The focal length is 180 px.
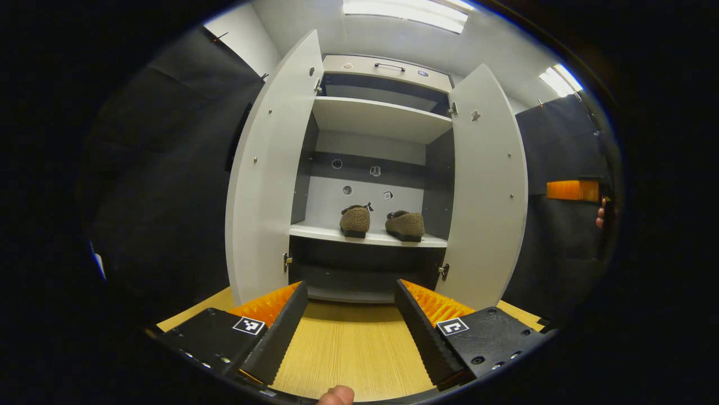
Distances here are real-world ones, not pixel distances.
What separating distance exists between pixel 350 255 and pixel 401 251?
212 mm

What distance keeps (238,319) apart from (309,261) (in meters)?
0.665

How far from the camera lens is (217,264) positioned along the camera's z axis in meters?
0.739

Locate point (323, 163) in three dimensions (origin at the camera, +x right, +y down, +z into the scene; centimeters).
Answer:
(-14.3, -19.2, 71.9)

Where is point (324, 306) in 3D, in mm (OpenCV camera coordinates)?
(-116, 411, 536)

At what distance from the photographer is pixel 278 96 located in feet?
0.732

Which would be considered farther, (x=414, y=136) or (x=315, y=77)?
(x=414, y=136)

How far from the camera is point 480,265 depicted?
1.045ft

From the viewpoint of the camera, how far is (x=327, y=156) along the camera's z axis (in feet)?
2.353

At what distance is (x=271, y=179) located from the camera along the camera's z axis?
0.293 metres

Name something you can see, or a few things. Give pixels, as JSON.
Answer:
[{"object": "shoe cabinet", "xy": [387, 66]}]

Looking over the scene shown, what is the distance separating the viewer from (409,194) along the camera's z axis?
29.90 inches

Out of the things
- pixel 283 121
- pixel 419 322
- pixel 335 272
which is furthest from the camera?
pixel 335 272

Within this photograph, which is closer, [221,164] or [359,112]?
[359,112]

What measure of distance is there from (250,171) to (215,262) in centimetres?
92.9

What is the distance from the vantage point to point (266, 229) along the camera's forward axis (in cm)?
29.6

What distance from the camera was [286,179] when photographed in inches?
14.73

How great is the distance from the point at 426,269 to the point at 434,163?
18.39 inches
